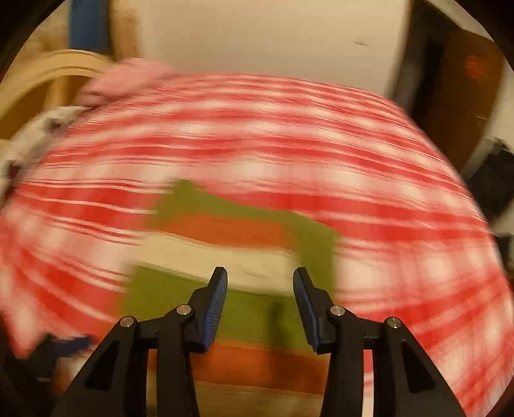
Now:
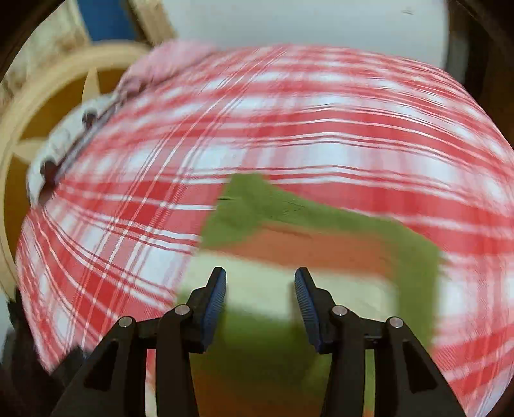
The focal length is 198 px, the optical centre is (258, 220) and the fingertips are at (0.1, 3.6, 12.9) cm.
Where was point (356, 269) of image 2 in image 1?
[264, 244]
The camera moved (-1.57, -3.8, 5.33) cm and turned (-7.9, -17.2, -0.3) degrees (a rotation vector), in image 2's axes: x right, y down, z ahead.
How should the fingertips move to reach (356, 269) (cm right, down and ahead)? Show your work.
In image 1: (264, 244)
Lens distortion: too large to triangulate
Estimated depth ~ 13.7 cm
Right of the camera ~ 7.6 cm
Down from the camera ~ 3.8 cm
From the fingertips = (right, down, depth) - fingertips = (7.6, 3.8, 13.7) - (0.1, 3.6, 12.9) = (7.5, 0.2, 0.8) cm
Is that point where the fingertips would close? no
